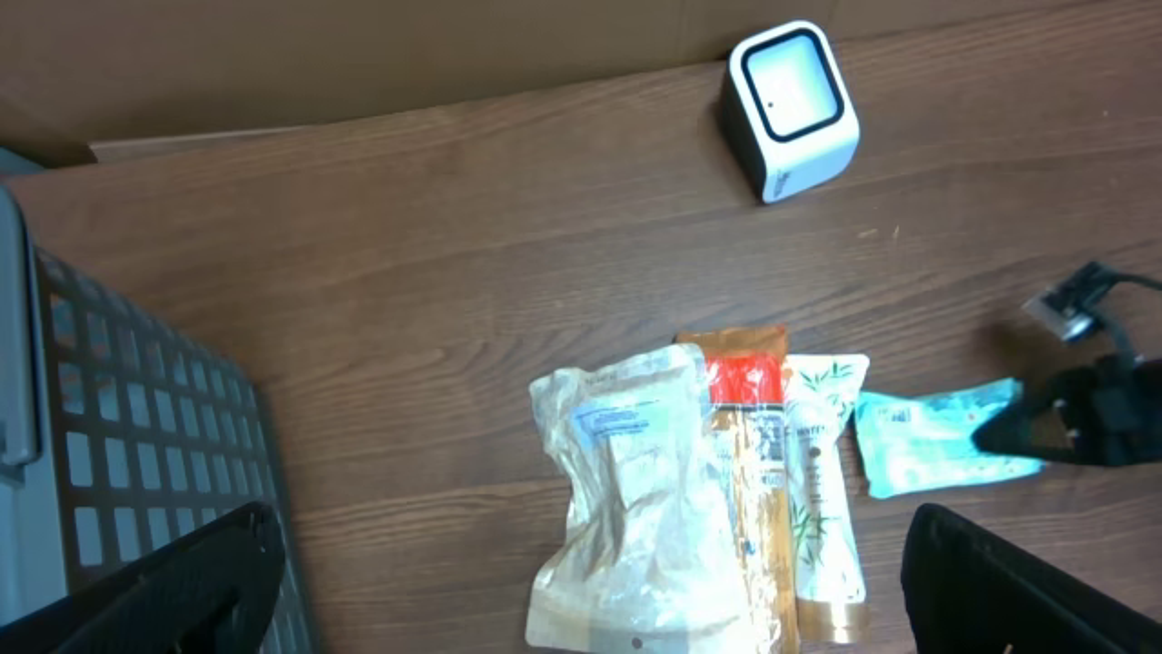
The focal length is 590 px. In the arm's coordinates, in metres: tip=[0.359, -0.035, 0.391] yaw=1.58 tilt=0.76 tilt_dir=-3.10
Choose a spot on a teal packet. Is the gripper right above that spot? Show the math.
Teal packet: pixel (914, 429)
Going straight down, the gripper lands at: (596, 520)
Offset right in the image ≈ 0.249 m
Offset up in the image ≈ 0.069 m
Image right, in the arm's axes = (cos(yaw), sin(yaw)) = (cos(1.58), sin(1.58)) = (-0.009, 1.000)
Image up, in the arm's axes = (-sin(yaw), cos(yaw)) = (-1.000, -0.009)
Move = offset right × image right + offset up × image up = 0.249 × (-0.009, 1.000) + 0.069 × (-1.000, -0.009) = (-0.071, 0.248) m
Target = tip + move = (0.359, -0.035) + (-0.071, 0.248) = (0.288, 0.213) m
Length of the move = √((-0.071)² + 0.248²) = 0.258 m
Lined up (within 0.02 m)? 0.258 ≥ 0.02, so no
